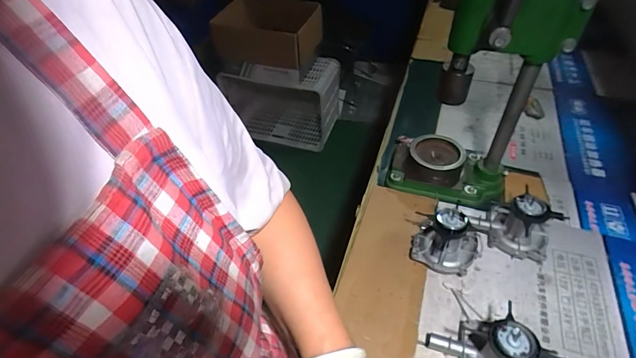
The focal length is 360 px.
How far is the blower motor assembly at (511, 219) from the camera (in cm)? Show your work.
Endpoints: (468, 216), (568, 218)
Real size ~ 19.6 cm
Size in the image = sqrt((568 - 468)**2 + (218 - 216)**2) = 100 px
Depth = focal length * real size / size in the image = 360 * 19.6 / 100 = 70.6 cm
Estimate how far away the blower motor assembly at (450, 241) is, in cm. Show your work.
Endpoints: (410, 247), (481, 247)
Real size ~ 13.6 cm
Size in the image = 481 - 410 = 71 px
Depth = focal length * real size / size in the image = 360 * 13.6 / 71 = 69.0 cm
